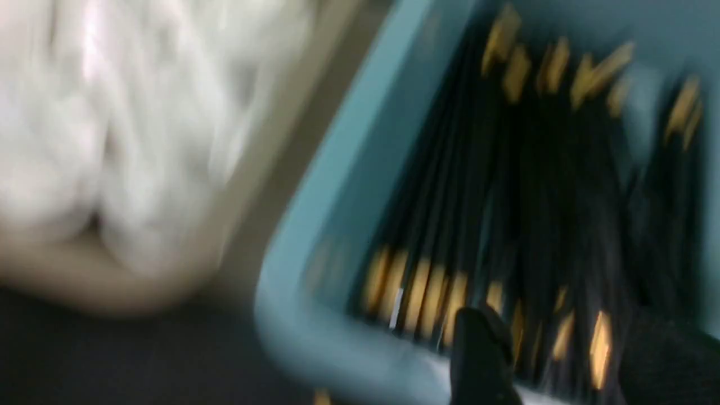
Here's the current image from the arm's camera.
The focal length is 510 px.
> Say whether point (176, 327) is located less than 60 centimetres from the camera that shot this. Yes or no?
Yes.
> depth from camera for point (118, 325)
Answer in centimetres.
24.7 centimetres.
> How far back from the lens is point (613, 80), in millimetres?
The depth is 342 millimetres.
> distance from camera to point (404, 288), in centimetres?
Somewhere near 26.8 centimetres.
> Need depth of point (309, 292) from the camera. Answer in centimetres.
Close to 19.2 centimetres.
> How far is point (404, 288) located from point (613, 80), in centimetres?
It's about 20.7 centimetres.
